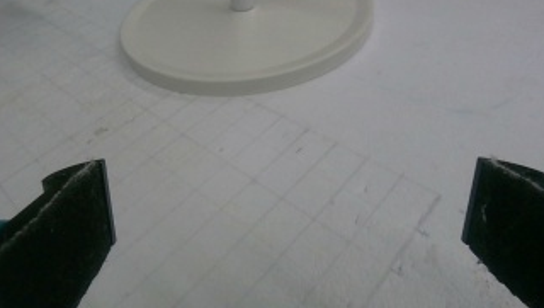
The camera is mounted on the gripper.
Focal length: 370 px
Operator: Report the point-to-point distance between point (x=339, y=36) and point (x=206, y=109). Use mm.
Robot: 108
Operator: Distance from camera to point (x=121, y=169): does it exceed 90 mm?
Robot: yes
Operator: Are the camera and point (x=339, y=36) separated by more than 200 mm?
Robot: yes
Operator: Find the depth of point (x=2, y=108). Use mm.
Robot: 257
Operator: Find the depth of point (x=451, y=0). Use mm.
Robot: 310
